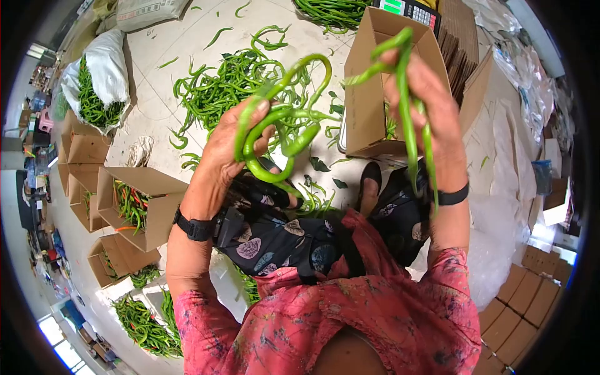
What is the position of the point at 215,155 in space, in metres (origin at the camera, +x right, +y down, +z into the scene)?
(-0.100, -0.027, 0.232)

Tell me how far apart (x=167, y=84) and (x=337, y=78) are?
2.818 feet

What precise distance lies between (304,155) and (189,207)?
53.6cm

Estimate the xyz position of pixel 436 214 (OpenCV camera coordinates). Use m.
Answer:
(0.229, 0.060, 0.239)

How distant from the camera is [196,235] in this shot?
249 mm

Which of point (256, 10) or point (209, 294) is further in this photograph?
point (256, 10)

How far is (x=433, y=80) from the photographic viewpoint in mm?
149

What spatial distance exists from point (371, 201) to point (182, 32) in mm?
1351

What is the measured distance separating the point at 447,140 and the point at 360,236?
0.307 metres

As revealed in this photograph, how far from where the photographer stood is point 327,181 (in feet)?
2.416

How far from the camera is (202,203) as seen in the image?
24.8 cm

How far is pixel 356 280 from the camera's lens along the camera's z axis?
0.275m

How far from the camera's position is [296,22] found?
0.719 meters

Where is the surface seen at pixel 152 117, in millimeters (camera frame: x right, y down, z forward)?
(-744, -312, 784)

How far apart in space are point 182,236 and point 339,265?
290 millimetres

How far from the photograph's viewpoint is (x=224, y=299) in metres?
0.547

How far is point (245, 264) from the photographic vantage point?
1.284 feet

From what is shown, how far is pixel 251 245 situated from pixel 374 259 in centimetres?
25.9

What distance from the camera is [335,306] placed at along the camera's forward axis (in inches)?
7.77

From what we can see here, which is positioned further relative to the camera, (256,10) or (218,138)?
(256,10)
